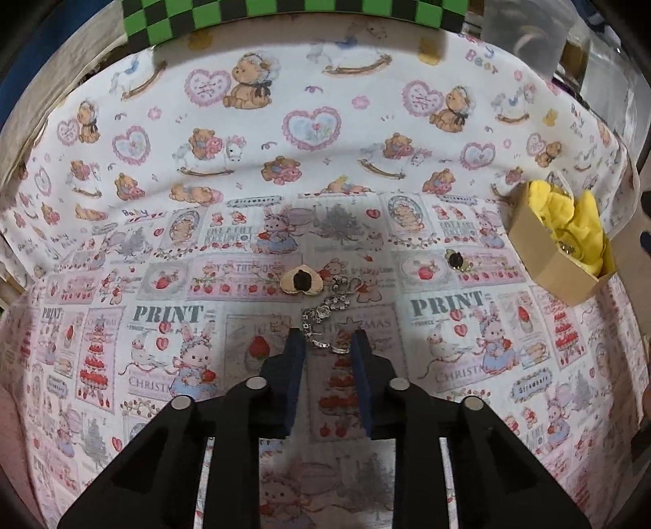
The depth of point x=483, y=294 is fourteen centimetres.
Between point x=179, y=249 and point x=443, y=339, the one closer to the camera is point x=443, y=339.
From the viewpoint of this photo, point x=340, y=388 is twelve centimetres away.
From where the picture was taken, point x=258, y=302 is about fourteen centimetres away.
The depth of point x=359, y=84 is twelve centimetres.
